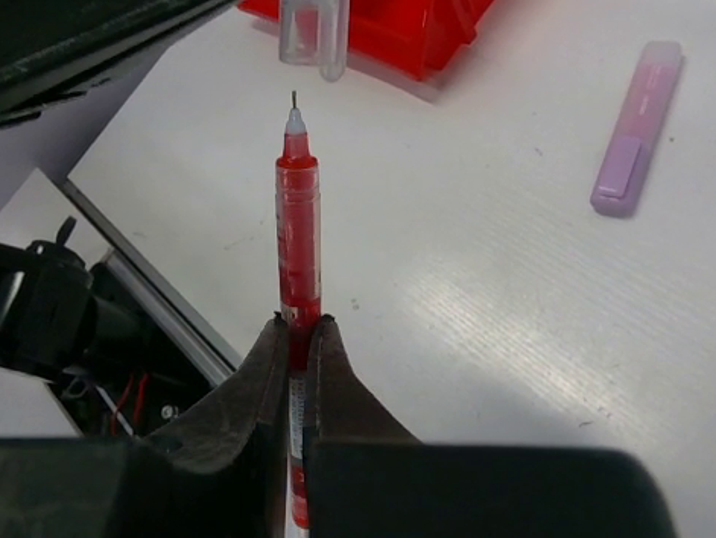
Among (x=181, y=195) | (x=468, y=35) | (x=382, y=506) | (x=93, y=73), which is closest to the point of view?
(x=382, y=506)

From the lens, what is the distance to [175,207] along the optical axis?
1.749 ft

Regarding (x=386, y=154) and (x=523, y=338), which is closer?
(x=523, y=338)

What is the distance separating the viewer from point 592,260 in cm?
35.9

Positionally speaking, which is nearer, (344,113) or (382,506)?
(382,506)

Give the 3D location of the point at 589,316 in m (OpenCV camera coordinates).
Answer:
(0.132, 0.027, 0.347)

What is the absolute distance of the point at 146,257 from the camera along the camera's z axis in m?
0.525

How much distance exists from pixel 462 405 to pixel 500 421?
24 millimetres

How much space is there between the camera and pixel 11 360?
0.362 meters

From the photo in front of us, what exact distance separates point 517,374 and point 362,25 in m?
0.277

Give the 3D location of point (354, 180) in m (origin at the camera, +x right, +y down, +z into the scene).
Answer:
(-0.003, -0.068, 0.457)

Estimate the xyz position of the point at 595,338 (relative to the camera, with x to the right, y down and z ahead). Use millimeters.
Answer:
(133, 39, 342)

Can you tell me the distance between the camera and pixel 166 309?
489 mm

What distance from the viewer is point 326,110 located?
19.59 inches

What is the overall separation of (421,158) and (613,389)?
20.4 centimetres

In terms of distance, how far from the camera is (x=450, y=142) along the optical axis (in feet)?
1.419

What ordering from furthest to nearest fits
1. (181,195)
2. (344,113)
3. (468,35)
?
(181,195) > (344,113) > (468,35)

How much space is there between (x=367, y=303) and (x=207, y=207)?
0.617ft

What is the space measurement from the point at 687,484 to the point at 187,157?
45.8 centimetres

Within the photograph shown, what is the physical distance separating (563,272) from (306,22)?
0.291 meters

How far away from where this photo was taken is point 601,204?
360 millimetres

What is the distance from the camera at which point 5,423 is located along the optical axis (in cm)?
52.0

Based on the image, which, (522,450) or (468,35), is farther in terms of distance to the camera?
(468,35)
